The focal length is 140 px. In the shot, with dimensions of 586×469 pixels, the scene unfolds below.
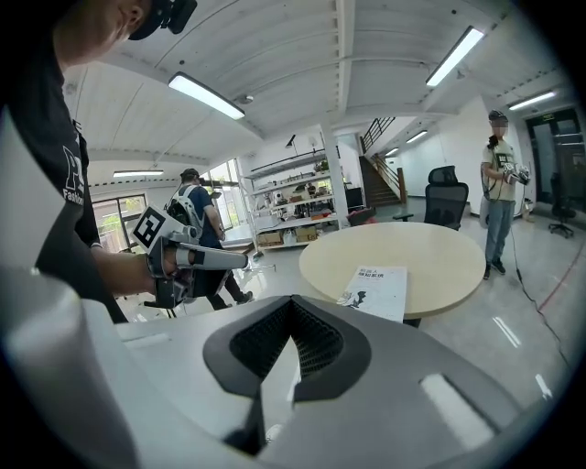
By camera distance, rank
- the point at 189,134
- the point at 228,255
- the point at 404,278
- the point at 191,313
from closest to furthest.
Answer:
1. the point at 228,255
2. the point at 404,278
3. the point at 191,313
4. the point at 189,134

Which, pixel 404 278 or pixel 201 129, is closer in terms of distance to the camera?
pixel 404 278

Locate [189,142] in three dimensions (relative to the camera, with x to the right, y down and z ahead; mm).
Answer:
(-2313, -1939, 2300)

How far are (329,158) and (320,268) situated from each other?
102.29 inches

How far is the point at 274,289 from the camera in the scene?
176.7 cm

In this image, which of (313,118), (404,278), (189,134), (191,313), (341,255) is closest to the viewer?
(404,278)

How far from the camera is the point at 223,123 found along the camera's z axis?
212.5cm

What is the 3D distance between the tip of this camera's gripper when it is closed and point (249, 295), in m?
1.843

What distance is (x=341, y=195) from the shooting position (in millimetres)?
2694

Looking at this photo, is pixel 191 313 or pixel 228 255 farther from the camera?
pixel 191 313

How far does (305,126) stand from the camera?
2.676m

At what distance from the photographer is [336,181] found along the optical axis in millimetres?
2653

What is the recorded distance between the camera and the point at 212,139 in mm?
2579

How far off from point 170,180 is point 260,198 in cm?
386.6

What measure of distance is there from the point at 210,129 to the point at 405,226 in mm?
3477

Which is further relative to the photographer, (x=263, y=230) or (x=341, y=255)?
(x=263, y=230)

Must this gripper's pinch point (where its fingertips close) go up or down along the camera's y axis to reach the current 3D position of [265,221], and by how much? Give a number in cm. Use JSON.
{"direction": "up", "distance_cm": 26.2}

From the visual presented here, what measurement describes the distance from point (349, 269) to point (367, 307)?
221 mm

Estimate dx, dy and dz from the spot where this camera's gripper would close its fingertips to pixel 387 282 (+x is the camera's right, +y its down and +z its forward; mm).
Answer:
(315, 119, 286)

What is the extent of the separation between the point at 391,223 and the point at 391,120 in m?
5.154

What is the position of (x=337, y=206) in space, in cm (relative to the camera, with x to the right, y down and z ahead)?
(87.6, -49.5, 274.2)

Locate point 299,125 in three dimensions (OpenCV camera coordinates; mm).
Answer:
(121, -2401, 2704)

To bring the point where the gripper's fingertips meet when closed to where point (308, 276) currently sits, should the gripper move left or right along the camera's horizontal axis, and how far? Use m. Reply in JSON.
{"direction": "right", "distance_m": 0.065}

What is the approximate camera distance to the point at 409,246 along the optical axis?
1.873 ft

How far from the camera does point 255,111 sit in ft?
6.874

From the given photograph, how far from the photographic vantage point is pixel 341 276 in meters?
0.509

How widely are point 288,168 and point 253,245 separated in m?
2.218
